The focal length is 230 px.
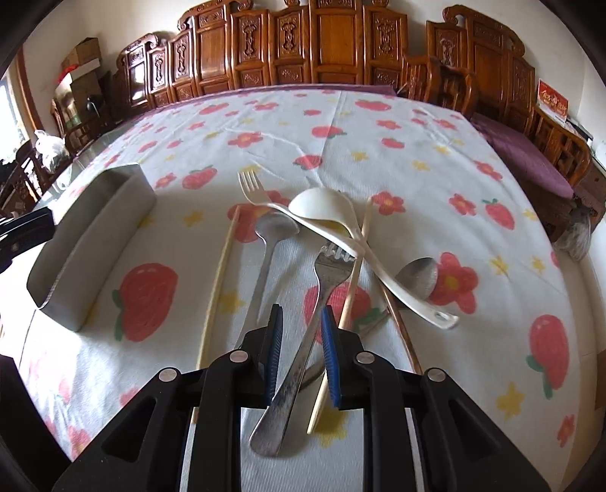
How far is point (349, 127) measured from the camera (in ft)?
1.072

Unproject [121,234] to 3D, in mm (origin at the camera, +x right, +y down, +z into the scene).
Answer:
(-198, -23, 200)

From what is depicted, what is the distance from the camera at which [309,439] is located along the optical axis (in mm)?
106

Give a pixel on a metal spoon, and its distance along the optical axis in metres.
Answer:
(270, 235), 0.197 metres

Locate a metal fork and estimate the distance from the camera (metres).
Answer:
(321, 280), 0.168 metres

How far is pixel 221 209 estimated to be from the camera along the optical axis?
0.227 m

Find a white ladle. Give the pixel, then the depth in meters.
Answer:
(321, 206), 0.184 meters

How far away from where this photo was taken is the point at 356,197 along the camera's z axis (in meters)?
0.222

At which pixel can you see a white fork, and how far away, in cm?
[252,187], 24.4 cm

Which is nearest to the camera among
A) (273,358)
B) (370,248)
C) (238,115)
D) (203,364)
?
(273,358)

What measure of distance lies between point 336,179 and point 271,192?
0.233ft

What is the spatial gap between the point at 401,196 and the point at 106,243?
1.029ft

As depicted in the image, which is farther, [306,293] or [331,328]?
[306,293]

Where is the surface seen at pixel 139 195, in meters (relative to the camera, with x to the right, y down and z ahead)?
(-0.188, -0.069, 0.217)

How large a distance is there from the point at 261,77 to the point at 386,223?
1237mm

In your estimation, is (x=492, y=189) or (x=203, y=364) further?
(x=492, y=189)

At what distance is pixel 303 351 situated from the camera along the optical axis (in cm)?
14.0

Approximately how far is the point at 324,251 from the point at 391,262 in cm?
5.5

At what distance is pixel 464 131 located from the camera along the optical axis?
0.342 meters

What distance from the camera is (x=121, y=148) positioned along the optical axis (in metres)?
0.431

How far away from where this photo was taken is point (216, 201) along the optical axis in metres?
0.235
